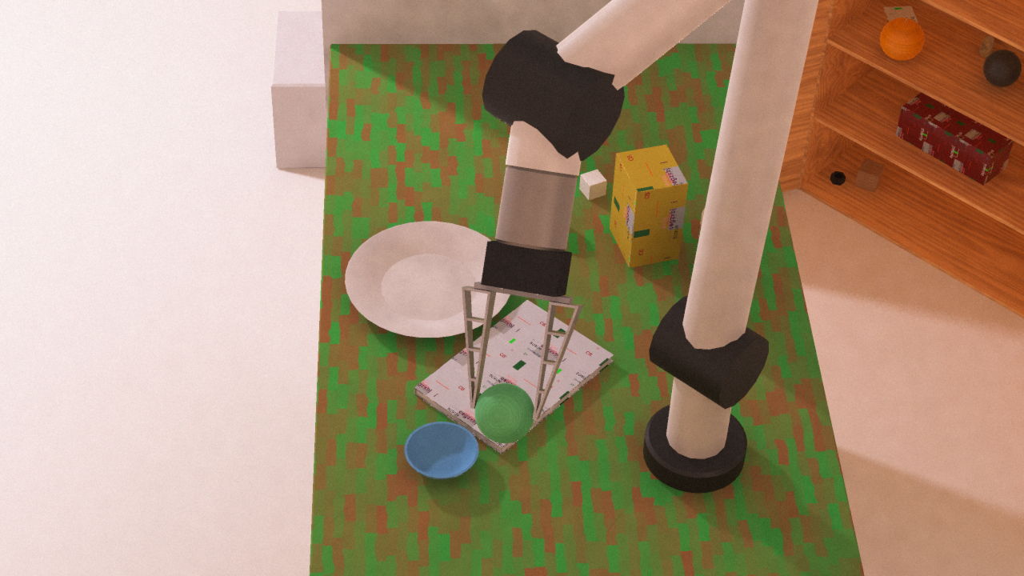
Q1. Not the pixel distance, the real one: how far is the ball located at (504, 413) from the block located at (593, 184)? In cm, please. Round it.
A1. Estimated: 82 cm.

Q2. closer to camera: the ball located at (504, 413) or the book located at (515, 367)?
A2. The ball, by the look of it.

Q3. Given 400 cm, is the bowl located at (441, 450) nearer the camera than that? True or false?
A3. True

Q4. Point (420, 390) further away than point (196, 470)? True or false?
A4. False

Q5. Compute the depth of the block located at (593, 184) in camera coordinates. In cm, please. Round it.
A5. Around 257 cm.

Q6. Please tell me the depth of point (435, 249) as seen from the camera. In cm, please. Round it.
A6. Somewhere near 249 cm.

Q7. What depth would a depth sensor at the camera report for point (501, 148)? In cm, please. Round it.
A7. Estimated at 265 cm.

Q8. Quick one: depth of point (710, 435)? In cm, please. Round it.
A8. That's 219 cm.

